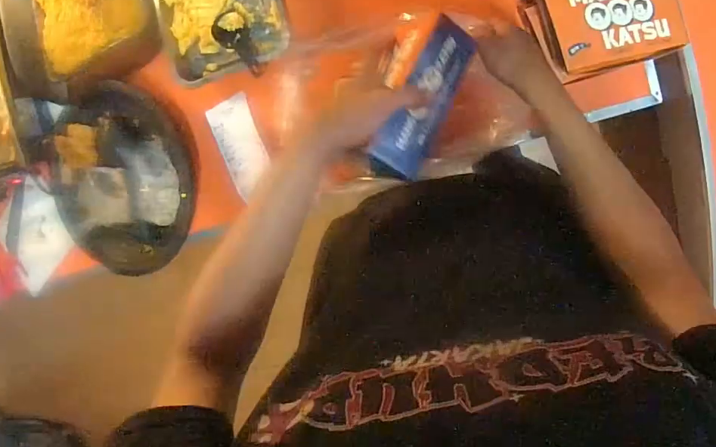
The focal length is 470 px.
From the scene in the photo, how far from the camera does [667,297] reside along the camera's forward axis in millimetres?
337

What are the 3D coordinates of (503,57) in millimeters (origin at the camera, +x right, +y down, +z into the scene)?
(155, -177, 458)

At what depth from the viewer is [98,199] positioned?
757mm

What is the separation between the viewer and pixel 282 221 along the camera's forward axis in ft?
1.352

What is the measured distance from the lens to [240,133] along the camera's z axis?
2.383 ft

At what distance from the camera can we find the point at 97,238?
80.5cm

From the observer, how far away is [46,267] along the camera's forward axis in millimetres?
924

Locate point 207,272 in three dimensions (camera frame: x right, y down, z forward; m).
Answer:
(-0.135, 0.044, 0.400)

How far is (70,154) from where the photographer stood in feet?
2.468

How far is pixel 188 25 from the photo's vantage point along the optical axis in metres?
0.655

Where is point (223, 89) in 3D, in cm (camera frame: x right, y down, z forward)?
(-21.5, -20.9, 69.4)

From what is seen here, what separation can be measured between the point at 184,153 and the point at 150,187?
84 mm

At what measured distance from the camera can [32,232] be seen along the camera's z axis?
0.901 m
